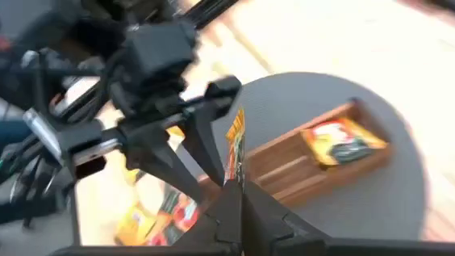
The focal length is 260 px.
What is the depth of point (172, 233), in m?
0.414
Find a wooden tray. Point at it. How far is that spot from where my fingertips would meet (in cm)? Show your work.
Where the fingertips would meet: pixel (239, 191), depth ≈ 10.9 cm
Wooden tray: pixel (285, 169), depth ≈ 37.5 cm
Forward = object depth − fingertip depth = 37.5 − 10.9 = 26.6 cm
Right of the fingertips ≈ 9.1 cm
Down from the fingertips ≈ 1.4 cm
Distance = √(forward² + right² + down²) = √(26.6² + 9.1² + 1.4²) = 28.1 cm
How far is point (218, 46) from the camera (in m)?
0.581
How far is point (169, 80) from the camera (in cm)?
23.1
